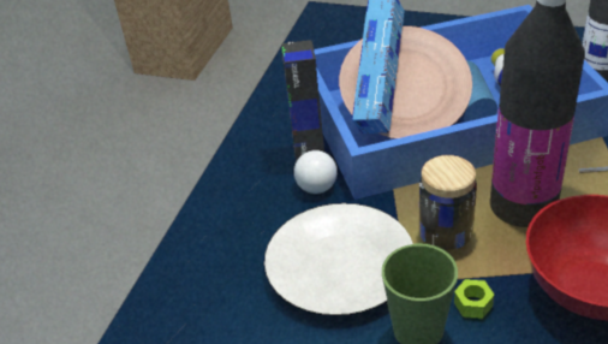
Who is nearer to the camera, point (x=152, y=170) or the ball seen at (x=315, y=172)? ball seen at (x=315, y=172)
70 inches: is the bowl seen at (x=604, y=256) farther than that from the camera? No.
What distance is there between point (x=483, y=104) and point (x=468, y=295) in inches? 12.2
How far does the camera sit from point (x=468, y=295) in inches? 35.9
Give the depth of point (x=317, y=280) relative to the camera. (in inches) 37.3
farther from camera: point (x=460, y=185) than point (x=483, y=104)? No.
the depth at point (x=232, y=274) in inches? 38.4
